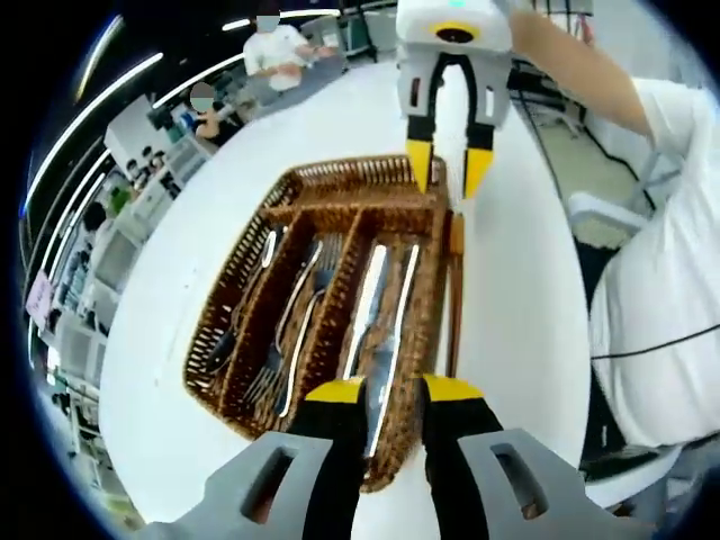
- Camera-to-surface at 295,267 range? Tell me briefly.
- The surface at 295,267 sits 26.9 cm from the camera.
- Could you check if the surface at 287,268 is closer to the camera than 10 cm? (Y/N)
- N
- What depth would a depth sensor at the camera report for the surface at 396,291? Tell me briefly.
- The surface at 396,291 is at a depth of 23.3 cm.
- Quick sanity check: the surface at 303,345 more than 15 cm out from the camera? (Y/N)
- Y
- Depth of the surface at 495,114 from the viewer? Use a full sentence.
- The picture puts the surface at 495,114 at a depth of 14.0 cm.
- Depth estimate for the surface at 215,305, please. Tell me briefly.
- The surface at 215,305 is at a depth of 23.8 cm.
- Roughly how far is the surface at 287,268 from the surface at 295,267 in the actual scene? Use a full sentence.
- The segment joining the surface at 287,268 and the surface at 295,267 has a length of 1.4 cm.
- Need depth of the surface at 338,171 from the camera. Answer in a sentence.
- The camera's distance to the surface at 338,171 comes out to 32.3 cm.
